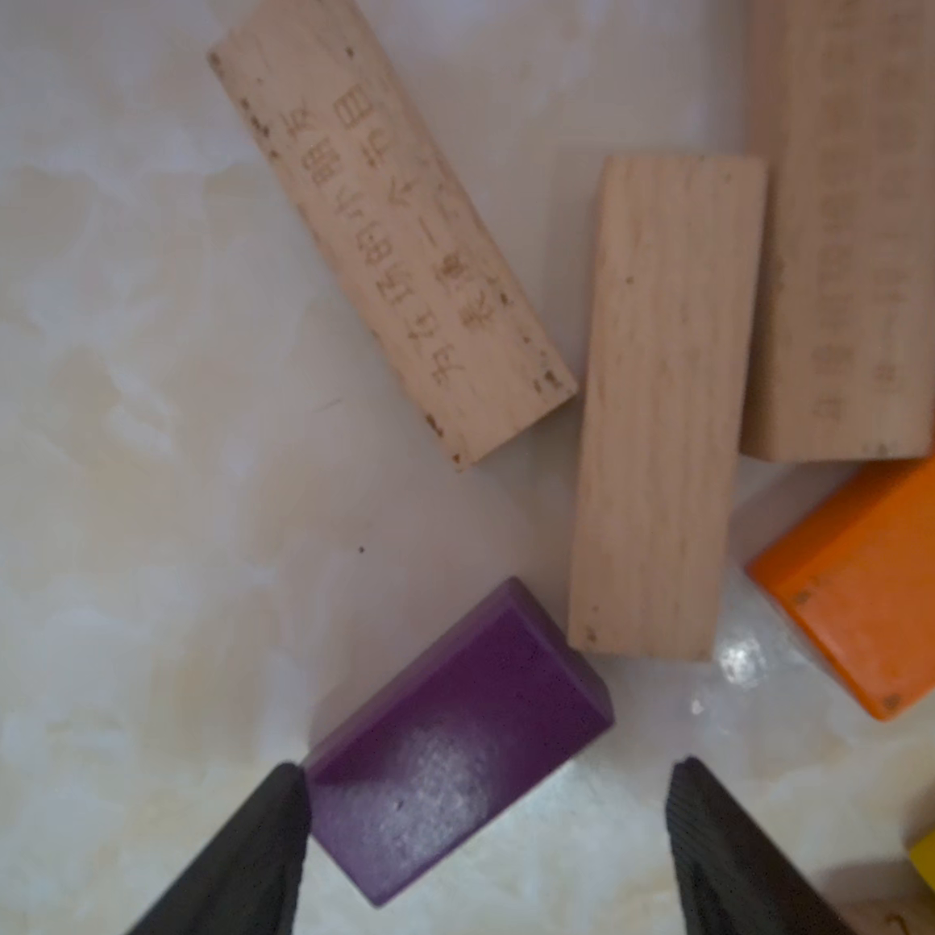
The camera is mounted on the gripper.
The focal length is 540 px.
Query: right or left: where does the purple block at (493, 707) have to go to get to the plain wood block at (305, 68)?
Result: left
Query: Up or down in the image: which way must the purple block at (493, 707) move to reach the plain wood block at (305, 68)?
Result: up
